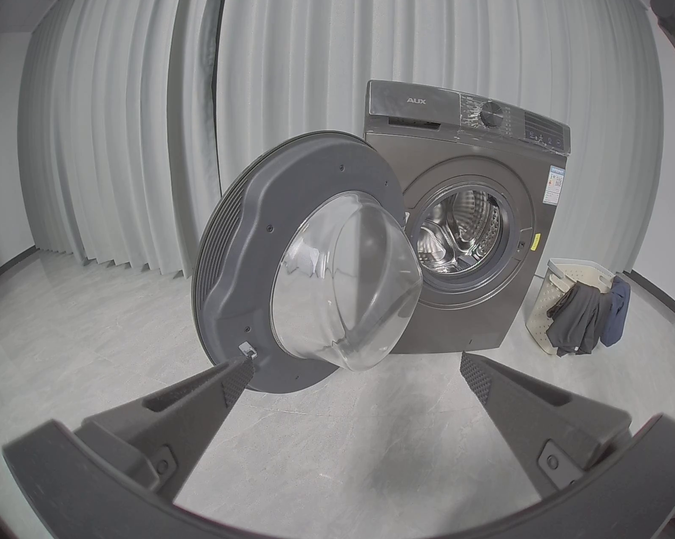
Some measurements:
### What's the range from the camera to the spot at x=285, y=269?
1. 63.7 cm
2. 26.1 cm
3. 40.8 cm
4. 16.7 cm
2. 26.1 cm

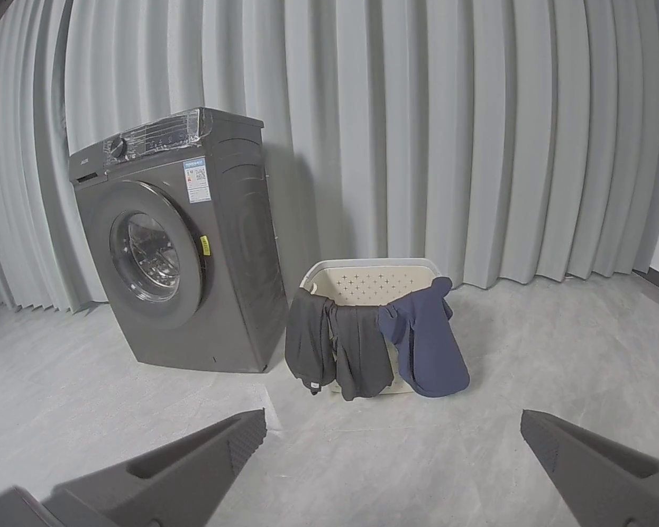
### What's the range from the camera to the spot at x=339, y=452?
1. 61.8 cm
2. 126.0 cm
1. 61.8 cm

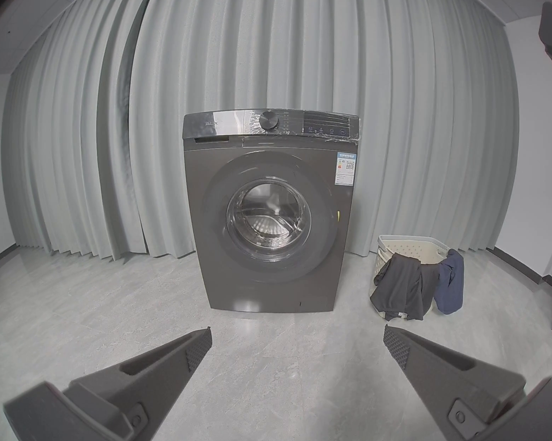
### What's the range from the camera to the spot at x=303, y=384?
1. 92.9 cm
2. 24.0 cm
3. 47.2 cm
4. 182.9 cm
3. 47.2 cm

